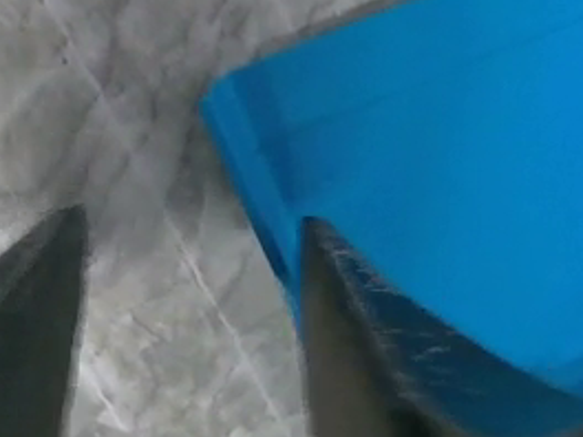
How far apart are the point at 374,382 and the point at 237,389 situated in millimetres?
108

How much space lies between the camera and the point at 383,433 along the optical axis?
0.206ft

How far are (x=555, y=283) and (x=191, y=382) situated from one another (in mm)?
82

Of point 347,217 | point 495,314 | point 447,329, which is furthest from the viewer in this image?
point 495,314

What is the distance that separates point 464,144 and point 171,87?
0.06 m

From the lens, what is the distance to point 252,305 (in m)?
0.18

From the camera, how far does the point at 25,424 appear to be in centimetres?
10.1

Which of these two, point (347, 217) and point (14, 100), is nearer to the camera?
point (14, 100)

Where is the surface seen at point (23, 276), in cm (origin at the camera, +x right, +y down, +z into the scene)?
(-3.5, 0.7, 11.0)

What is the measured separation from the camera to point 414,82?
0.16 metres

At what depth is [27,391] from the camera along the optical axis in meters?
0.10

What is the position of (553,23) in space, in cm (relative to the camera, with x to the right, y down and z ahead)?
(4.9, -3.7, 16.3)

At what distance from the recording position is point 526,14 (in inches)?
6.31

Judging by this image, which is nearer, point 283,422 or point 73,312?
point 73,312

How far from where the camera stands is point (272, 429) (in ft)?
0.64

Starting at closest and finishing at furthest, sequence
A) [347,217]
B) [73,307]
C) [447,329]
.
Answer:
1. [447,329]
2. [73,307]
3. [347,217]

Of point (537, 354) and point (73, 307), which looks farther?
point (537, 354)

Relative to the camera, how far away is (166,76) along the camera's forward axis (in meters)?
0.15

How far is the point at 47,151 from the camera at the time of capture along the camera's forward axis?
147 millimetres

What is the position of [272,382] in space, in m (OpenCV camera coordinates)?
(-0.004, 0.035, 0.189)

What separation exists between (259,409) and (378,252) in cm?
4.5

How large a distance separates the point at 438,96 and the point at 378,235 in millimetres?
30
